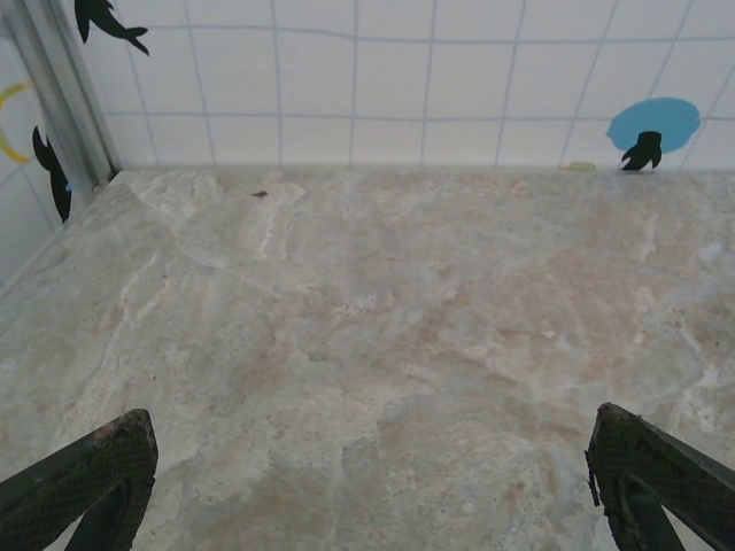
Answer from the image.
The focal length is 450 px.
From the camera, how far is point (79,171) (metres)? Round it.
about 0.45 m
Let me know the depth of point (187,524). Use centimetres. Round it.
about 19 cm
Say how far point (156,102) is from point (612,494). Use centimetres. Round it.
about 49 cm
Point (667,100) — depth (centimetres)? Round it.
about 44 cm
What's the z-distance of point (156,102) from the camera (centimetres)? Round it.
about 44 cm
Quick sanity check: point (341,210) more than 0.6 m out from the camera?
no
